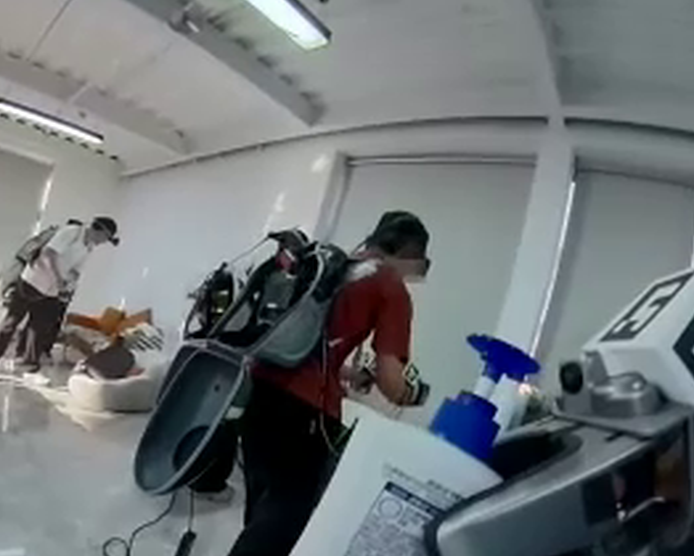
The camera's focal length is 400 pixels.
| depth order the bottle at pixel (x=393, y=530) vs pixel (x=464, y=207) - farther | pixel (x=464, y=207) |
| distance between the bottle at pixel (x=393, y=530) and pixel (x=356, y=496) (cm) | 2 |
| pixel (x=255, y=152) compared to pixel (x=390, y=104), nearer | pixel (x=390, y=104) |
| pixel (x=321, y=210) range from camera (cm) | 347 |
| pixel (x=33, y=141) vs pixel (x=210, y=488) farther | pixel (x=33, y=141) |
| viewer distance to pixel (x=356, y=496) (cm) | 15 |
